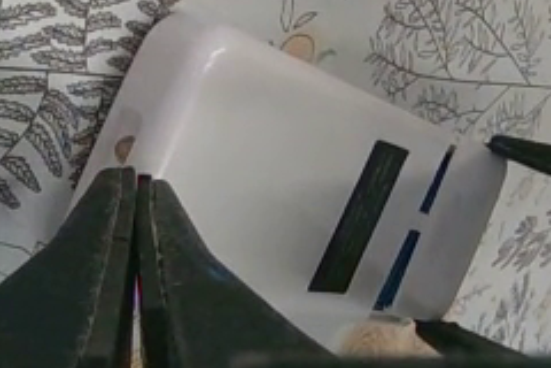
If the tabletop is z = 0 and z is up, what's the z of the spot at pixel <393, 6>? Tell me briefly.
Measured up from the tabletop, the spot at pixel <393, 6> is at 0.0 centimetres.

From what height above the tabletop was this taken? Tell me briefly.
The camera is 10.9 centimetres above the tabletop.

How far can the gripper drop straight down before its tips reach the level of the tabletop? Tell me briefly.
To bring its tips level with the tabletop, the hand must descend 1.6 centimetres.

